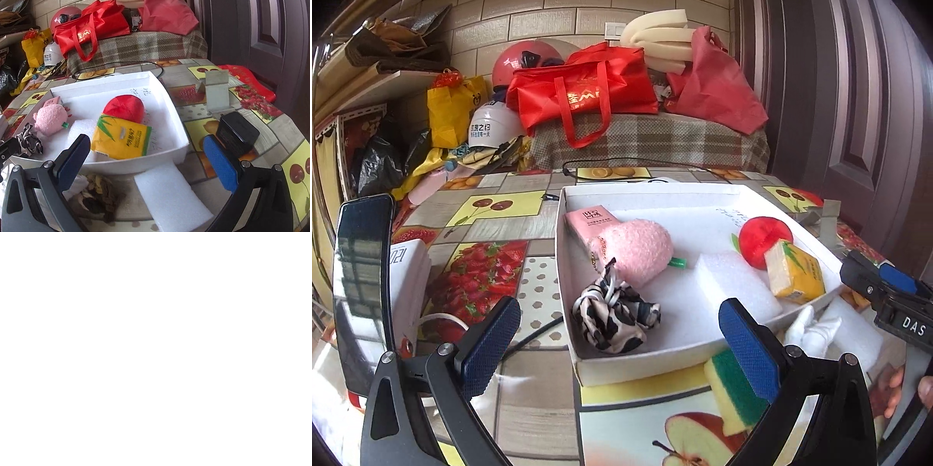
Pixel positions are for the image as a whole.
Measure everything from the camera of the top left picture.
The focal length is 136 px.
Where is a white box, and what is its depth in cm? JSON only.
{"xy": [177, 123], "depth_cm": 18.2}
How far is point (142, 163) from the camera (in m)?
0.14
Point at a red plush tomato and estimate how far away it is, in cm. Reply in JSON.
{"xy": [124, 108], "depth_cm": 20.0}
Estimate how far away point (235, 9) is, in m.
0.50
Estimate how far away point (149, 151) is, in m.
0.18
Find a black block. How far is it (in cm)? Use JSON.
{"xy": [237, 133], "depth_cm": 14.9}
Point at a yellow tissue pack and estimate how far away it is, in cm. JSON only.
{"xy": [122, 139], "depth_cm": 15.6}
